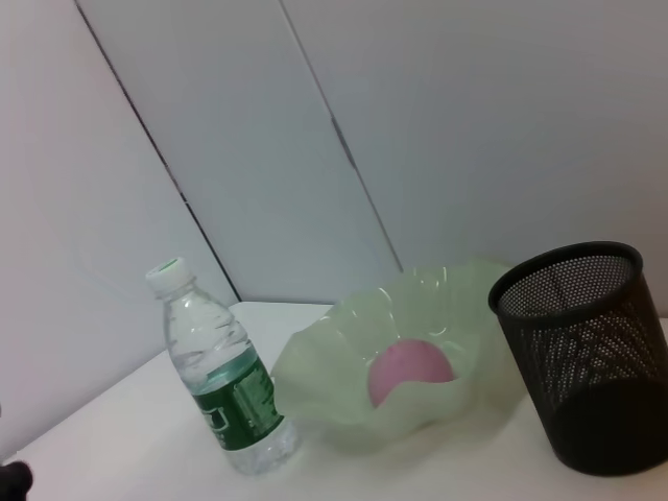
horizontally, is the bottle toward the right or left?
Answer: Left.
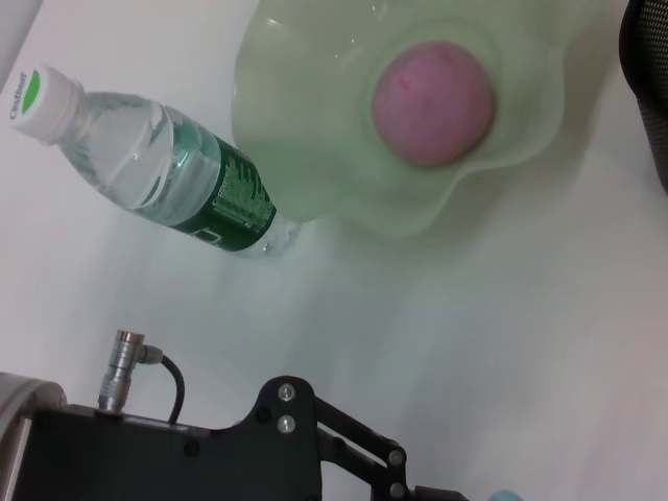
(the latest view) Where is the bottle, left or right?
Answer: Left.
